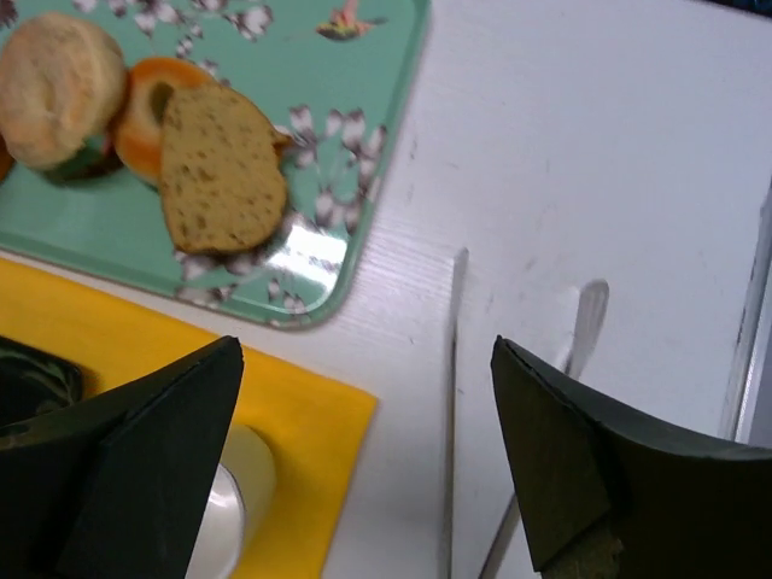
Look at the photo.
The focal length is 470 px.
the slice at (223, 186) span across: 0.075 m
est. distance the bagel at (63, 71) to the slice at (223, 186): 0.126 m
max dimension of the slice at (223, 186): 0.110 m
sensor-to-slice at (223, 186) distance: 0.320 m
